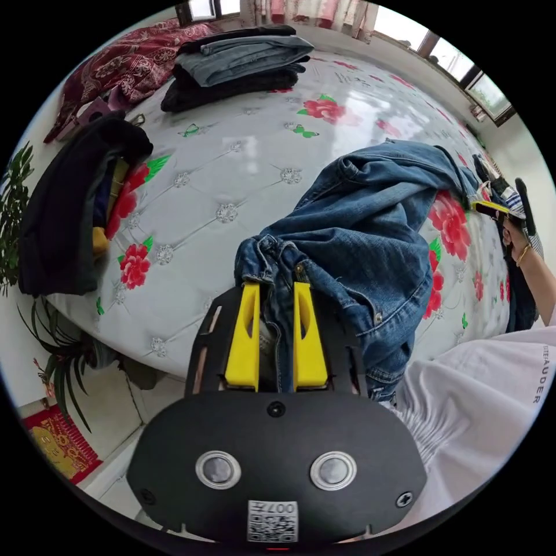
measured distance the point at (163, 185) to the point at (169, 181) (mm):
17
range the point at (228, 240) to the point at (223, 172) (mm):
156
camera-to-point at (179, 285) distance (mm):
261
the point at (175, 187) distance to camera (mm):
275
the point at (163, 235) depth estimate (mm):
268
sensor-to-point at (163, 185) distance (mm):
274
